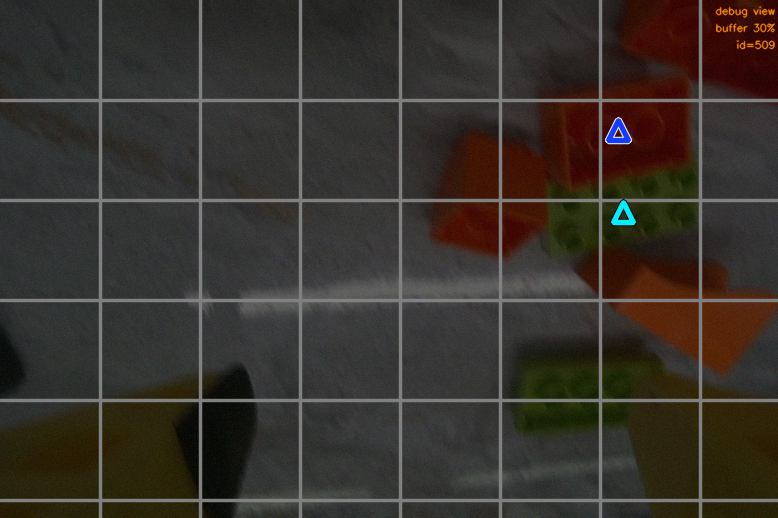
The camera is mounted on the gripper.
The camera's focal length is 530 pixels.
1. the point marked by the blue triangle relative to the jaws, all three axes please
Right by 62 millimeters; up by 17 millimeters; forward by 106 millimeters.
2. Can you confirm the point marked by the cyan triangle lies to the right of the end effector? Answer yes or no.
Yes.
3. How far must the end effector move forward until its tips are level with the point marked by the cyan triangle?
116 millimeters.
